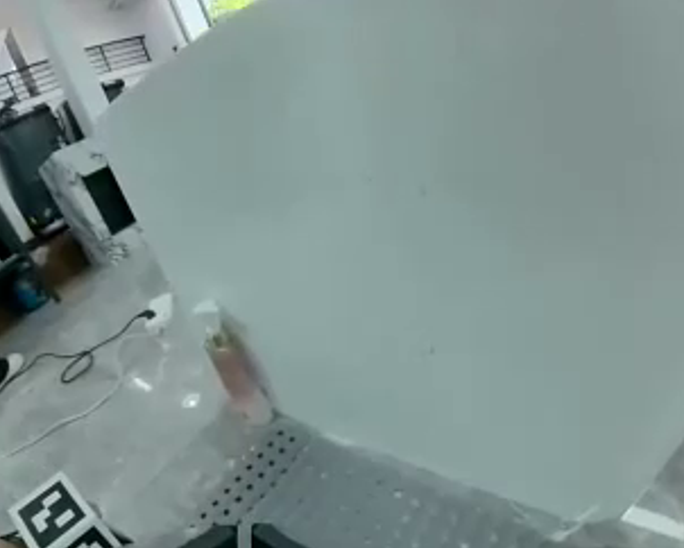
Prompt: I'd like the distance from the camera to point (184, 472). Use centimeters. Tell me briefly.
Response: Depth: 49.4 centimeters.

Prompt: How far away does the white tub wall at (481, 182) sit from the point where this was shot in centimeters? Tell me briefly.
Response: Close to 25.8 centimeters.

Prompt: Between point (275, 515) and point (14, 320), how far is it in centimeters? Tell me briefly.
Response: Best guess: 240.6 centimeters.

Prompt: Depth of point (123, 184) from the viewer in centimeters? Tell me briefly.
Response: I'd say 46.4 centimeters.

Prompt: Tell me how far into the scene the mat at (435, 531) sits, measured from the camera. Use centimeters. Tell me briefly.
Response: The depth is 36.6 centimeters.

